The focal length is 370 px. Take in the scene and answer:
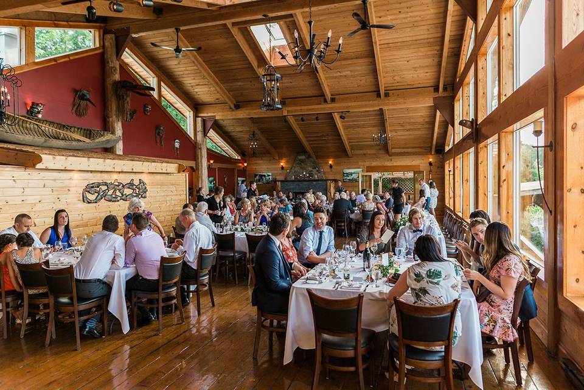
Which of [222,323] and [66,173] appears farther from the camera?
[66,173]

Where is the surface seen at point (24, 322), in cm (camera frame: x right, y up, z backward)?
(-281, -133, -386)

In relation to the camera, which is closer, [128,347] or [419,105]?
[128,347]

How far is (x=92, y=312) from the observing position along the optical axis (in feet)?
13.0

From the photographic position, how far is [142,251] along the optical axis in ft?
13.0

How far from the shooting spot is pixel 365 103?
11719mm

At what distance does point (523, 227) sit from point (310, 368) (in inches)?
159

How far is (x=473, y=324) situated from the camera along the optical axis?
2686 mm

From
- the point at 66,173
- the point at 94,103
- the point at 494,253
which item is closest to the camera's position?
the point at 494,253

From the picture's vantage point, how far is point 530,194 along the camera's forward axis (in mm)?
5180

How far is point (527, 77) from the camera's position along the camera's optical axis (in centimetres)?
459

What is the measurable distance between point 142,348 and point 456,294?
9.59 feet

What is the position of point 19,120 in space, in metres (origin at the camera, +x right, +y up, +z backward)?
(-5.13, 1.40, -6.91)

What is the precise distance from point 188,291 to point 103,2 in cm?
648

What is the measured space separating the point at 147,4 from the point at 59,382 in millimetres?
4556

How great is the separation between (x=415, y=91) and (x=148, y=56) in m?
8.28

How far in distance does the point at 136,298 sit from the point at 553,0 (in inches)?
196

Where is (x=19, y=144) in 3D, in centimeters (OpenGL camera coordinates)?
(-503, 93, -680)

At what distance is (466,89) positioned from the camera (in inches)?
369

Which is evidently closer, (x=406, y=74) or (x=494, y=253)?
(x=494, y=253)

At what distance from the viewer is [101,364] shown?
3301 mm

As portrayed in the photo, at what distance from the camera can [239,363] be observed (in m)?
3.29

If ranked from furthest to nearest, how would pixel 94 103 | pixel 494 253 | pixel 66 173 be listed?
pixel 94 103, pixel 66 173, pixel 494 253
